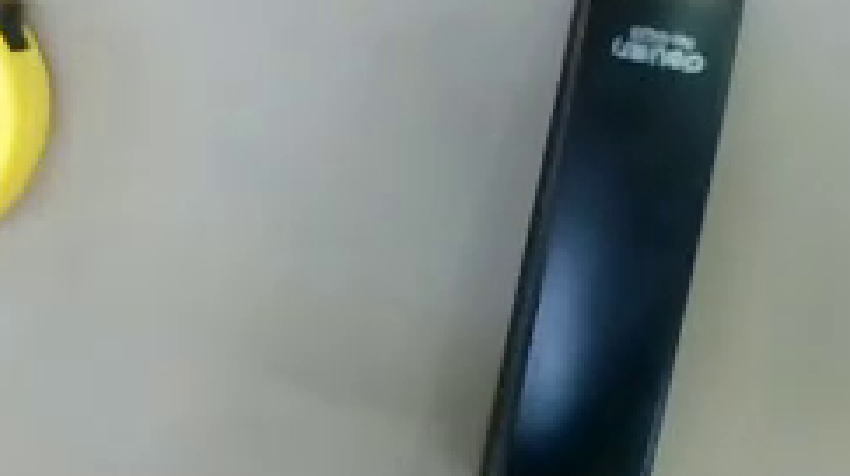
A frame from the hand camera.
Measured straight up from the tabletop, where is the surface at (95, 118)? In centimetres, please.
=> ~0.0 centimeters
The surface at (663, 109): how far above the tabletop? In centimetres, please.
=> ~4.0 centimeters
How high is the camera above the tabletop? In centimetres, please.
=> ~26.1 centimeters
